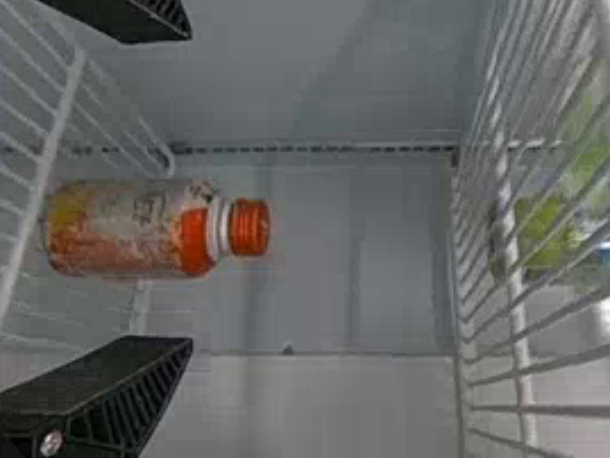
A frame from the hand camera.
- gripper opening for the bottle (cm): 6.0
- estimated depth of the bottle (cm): 28.8
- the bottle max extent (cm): 13.2
